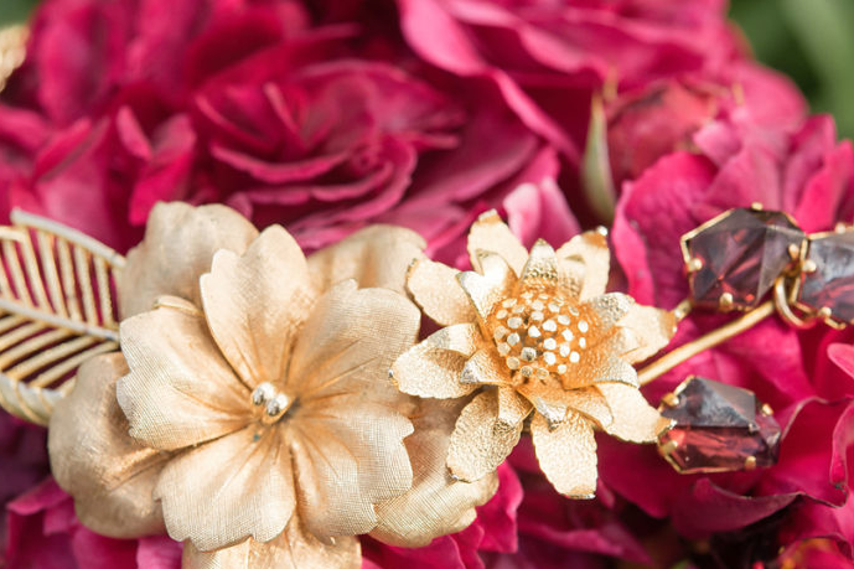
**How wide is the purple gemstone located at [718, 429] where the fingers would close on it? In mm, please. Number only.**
10

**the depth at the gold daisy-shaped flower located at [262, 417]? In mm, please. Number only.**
157

